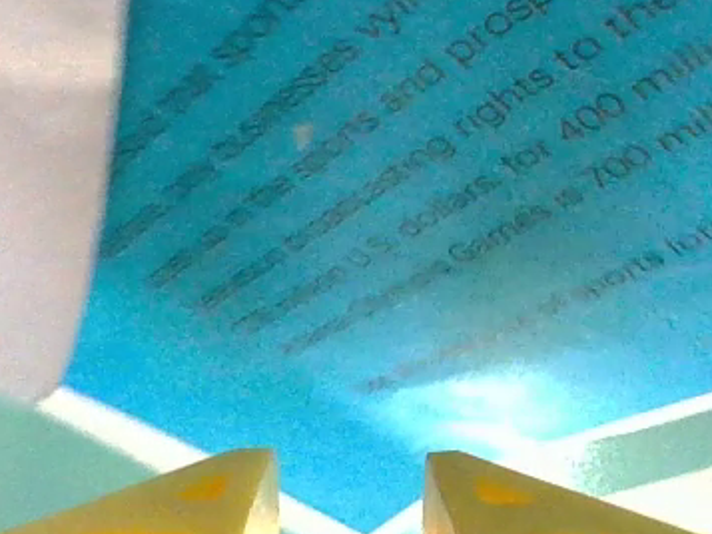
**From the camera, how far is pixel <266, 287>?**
3.7 inches.

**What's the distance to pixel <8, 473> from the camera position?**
5.6 inches.

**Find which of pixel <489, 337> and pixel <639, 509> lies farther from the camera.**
Pixel <639, 509>.

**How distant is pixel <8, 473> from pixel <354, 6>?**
4.6 inches.

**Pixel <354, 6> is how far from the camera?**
2.4 inches.

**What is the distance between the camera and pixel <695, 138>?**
2.8 inches.

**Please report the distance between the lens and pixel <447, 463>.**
3.4 inches.

